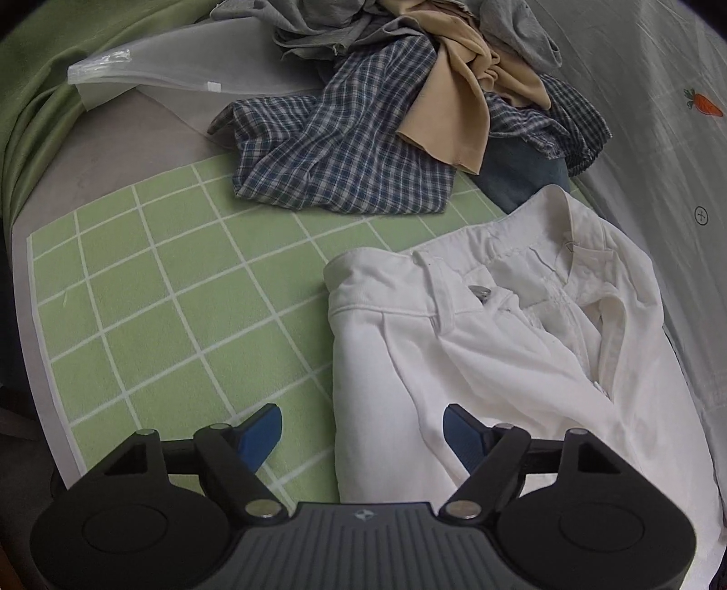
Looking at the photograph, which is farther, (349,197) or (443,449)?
(349,197)

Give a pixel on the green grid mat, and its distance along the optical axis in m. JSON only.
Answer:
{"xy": [172, 290], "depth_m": 0.171}

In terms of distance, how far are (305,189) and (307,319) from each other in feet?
0.29

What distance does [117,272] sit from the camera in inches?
6.37

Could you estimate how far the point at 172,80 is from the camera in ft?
0.58

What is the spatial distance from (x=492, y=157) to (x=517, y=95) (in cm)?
10.3

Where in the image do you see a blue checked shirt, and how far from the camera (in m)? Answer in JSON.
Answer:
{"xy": [345, 150], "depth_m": 0.234}

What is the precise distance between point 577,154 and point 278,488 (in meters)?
0.48

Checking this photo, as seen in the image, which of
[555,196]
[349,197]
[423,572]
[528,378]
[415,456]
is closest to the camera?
[423,572]

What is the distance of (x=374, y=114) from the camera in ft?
0.81

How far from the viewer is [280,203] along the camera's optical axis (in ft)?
0.69

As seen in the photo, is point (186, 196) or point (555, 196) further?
point (555, 196)

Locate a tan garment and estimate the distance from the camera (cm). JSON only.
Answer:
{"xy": [459, 105], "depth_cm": 24.7}

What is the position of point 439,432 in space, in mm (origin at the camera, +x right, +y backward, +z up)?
(39, -166, -52)

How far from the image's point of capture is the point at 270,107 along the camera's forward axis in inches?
8.11

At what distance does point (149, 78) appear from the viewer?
156mm

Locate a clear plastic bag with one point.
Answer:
[181,76]

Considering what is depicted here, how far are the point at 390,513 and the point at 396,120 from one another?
282 millimetres

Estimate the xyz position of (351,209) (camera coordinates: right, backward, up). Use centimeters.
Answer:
(-0.8, -23.1, 8.6)

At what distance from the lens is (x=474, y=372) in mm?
182

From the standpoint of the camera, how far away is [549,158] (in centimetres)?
27.1
